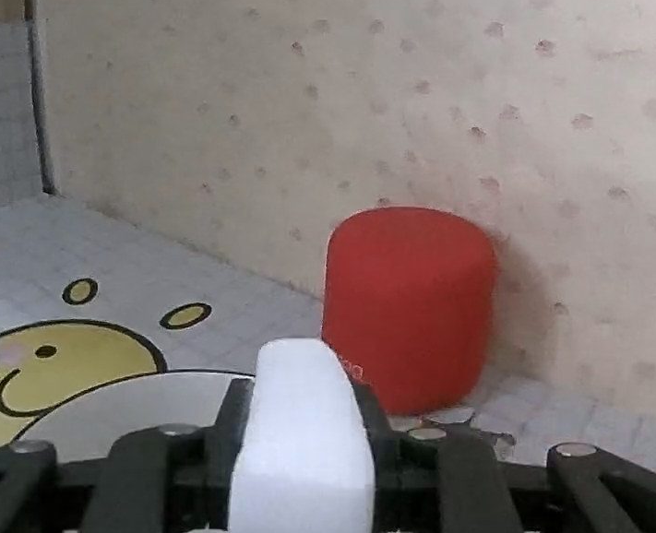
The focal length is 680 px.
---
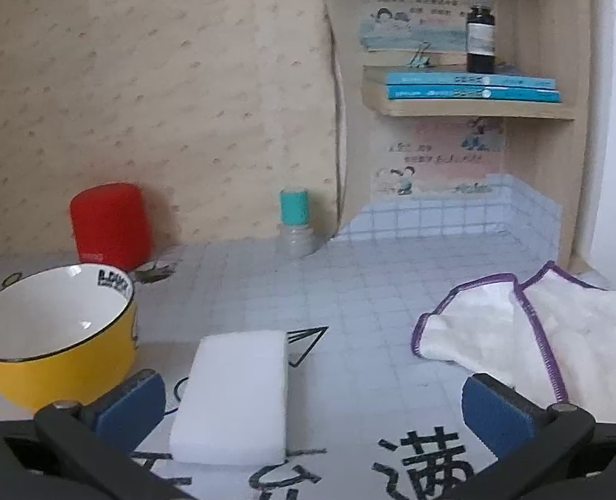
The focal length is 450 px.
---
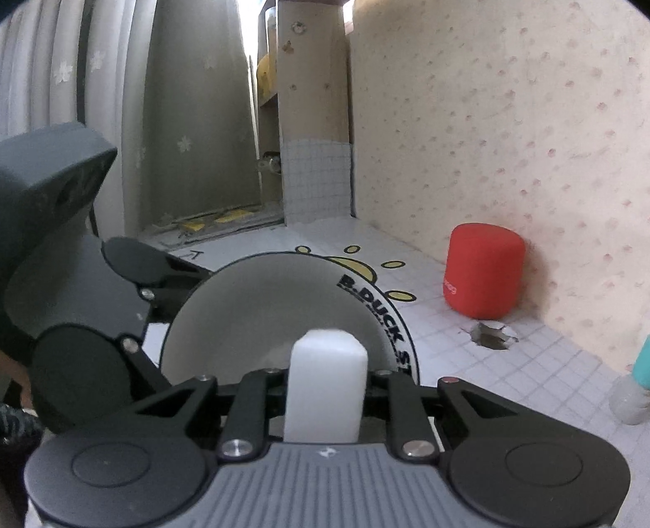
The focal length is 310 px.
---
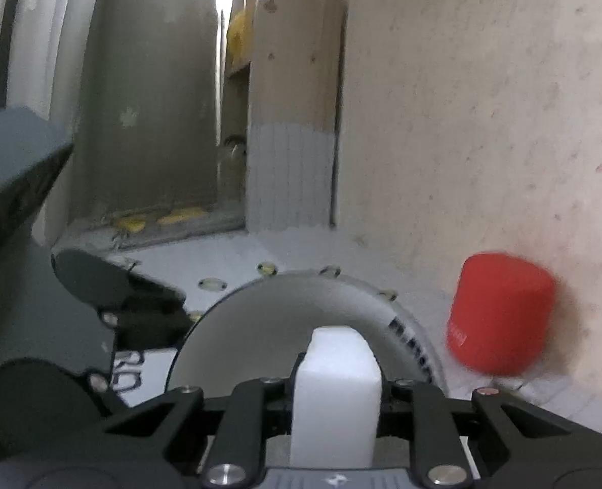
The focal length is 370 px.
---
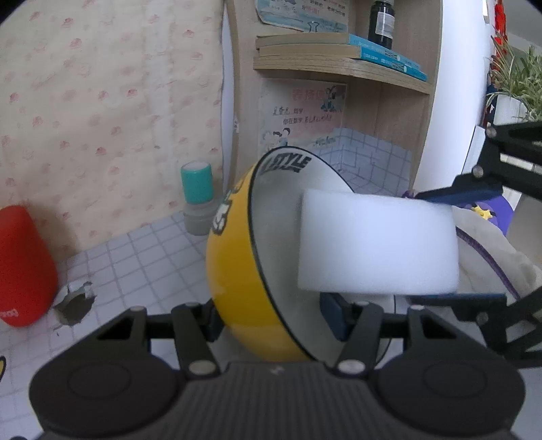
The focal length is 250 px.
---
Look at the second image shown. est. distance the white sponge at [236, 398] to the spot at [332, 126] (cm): 28.8
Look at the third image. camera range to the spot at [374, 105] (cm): 45.7
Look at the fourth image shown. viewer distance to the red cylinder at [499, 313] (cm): 22.4
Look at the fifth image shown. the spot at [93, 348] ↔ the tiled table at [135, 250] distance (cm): 16.1
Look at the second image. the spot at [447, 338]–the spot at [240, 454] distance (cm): 15.2
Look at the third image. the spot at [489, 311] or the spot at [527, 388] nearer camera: spot at [527, 388]
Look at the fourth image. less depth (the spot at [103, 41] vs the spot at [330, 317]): spot at [330, 317]
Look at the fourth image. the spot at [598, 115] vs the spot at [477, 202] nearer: spot at [598, 115]
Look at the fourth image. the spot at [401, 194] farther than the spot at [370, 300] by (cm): 28.6
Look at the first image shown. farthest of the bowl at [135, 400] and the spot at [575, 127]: spot at [575, 127]
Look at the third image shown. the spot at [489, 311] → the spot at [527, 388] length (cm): 9.0
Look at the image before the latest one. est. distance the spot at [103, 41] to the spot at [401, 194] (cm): 59.5
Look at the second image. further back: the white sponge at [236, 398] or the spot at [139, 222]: spot at [139, 222]
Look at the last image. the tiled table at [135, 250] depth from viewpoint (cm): 20.1
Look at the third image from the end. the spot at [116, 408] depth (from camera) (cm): 7.5
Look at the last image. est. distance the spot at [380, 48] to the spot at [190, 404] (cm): 22.0
